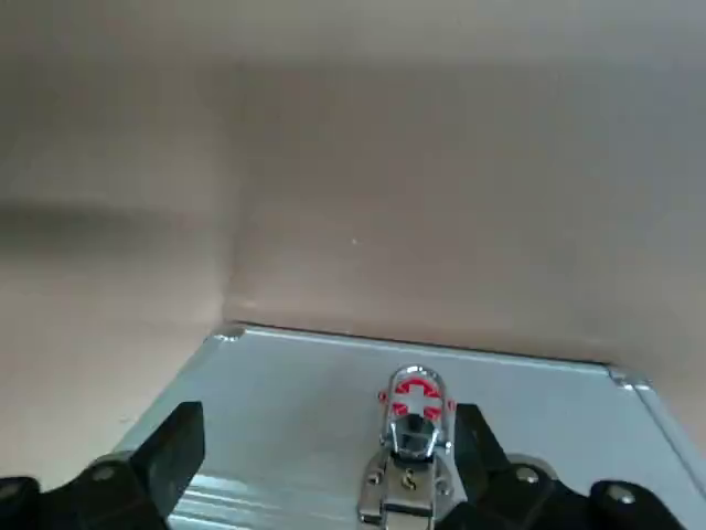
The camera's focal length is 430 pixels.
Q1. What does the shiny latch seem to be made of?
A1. It seems to be made of polished metal.

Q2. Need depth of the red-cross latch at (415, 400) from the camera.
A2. 8.0 inches

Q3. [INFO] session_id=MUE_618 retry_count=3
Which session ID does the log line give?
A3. MUE_618

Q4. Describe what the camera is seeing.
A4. The camera looks at a silvery case with a shiny clasp on its face, set against plain beige surfaces. Two black gripper fingers reach in from the lower left and lower right. The background is slightly blurry and otherwise bare.

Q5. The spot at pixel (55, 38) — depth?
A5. 8.5 inches

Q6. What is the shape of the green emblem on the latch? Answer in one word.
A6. Cross, though the emblem is red and pale, not green.

